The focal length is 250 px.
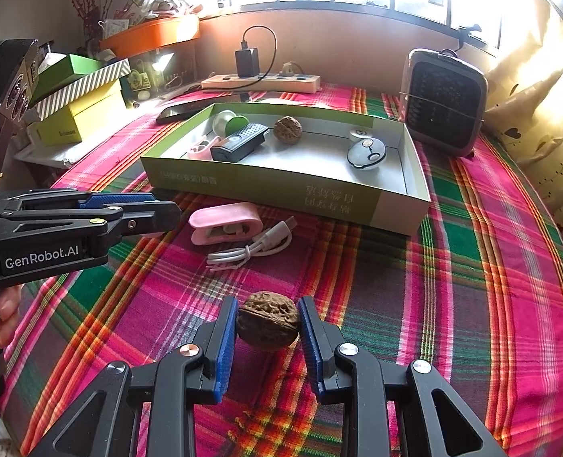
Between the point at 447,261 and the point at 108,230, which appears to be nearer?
the point at 108,230

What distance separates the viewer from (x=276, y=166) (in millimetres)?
236

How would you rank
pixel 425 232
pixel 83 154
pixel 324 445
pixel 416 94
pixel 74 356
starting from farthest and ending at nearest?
pixel 83 154 > pixel 416 94 > pixel 425 232 > pixel 74 356 > pixel 324 445

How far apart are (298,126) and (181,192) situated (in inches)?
5.52

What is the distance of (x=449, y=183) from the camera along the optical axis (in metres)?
0.228

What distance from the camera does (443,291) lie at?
0.139 meters

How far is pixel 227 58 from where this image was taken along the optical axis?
56.8 cm

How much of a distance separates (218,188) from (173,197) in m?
0.048

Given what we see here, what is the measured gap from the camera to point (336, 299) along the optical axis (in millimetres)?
140

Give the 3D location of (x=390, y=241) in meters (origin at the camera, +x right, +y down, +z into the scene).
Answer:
(0.080, 0.009, 0.170)

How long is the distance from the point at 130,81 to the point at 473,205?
0.799 meters

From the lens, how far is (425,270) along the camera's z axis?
15.2cm

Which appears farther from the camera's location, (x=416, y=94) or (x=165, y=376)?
(x=416, y=94)

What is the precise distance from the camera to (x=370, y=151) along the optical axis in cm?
22.2

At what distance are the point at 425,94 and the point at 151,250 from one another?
34.6 cm

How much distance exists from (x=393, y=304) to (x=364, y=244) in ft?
0.159

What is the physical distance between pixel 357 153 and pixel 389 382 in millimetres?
211

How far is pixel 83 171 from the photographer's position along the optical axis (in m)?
0.270

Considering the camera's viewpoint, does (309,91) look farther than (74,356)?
Yes

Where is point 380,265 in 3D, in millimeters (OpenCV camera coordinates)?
(67, 25, 156)

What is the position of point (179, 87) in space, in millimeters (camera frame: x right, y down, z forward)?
(-275, -397, 563)

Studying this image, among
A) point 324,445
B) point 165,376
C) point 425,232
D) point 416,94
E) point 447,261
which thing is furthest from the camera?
point 416,94

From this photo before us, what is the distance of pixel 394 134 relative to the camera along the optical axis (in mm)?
253
